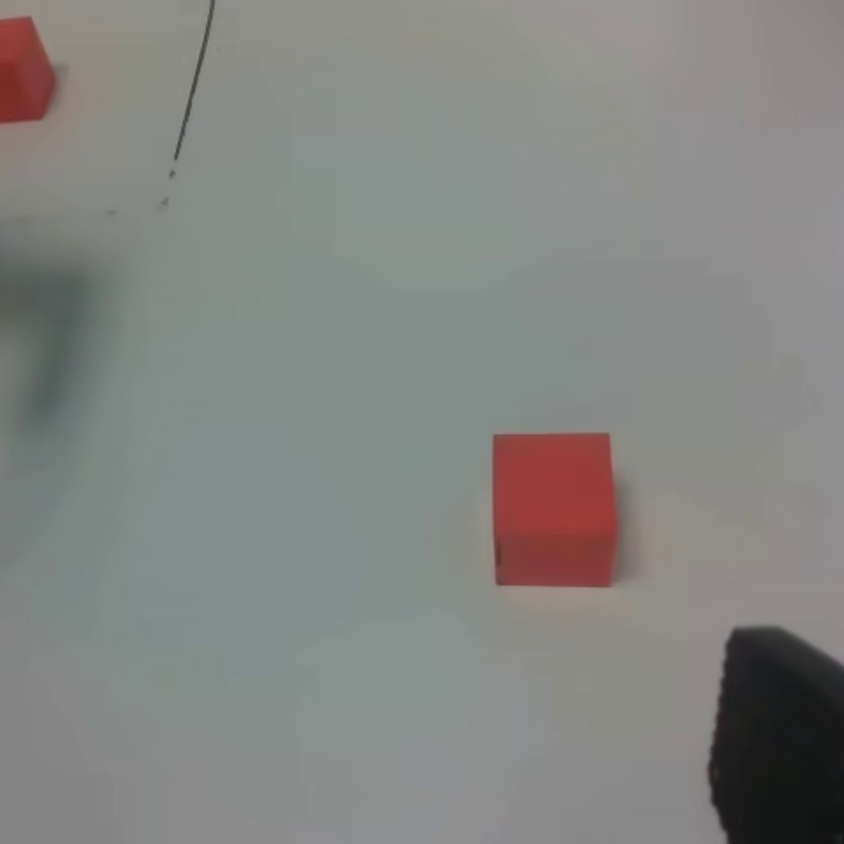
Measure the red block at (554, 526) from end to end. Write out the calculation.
Actual size ≈ 5.1 cm
Endpoints: (554, 435), (554, 584)
Apparent size = 584 − 435 = 149 px
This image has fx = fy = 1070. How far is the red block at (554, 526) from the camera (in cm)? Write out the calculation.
Depth = focal length × actual size ÷ apparent size = 1070 × 5.1 ÷ 149 = 36.6 cm
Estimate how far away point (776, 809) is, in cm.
10.6
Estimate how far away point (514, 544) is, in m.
0.35
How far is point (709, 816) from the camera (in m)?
0.32
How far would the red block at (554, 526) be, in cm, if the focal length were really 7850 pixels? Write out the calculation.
Depth = focal length × actual size ÷ apparent size = 7850 × 5.1 ÷ 149 = 268.7 cm
